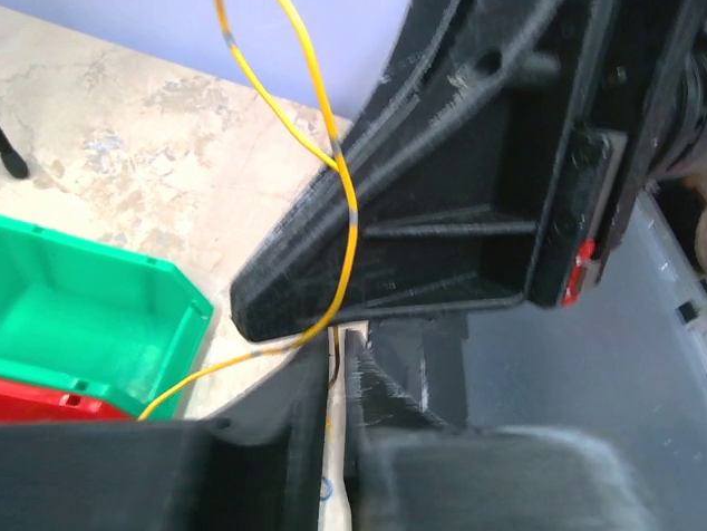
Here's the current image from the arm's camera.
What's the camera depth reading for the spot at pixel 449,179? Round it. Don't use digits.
eleven centimetres

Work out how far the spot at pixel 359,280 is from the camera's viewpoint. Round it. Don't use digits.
eleven centimetres

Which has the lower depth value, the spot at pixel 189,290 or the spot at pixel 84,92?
the spot at pixel 189,290

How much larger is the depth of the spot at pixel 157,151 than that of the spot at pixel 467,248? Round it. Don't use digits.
forty-one centimetres

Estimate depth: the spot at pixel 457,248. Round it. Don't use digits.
thirteen centimetres

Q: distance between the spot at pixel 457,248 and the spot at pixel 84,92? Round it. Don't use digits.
sixty-two centimetres

